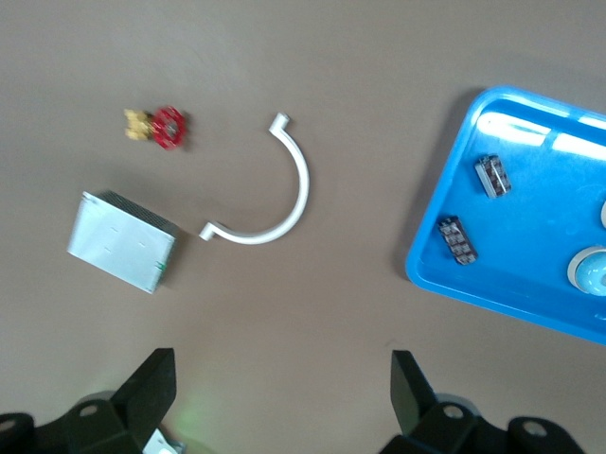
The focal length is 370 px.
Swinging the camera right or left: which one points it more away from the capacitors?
left
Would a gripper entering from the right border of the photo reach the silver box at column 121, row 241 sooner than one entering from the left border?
no
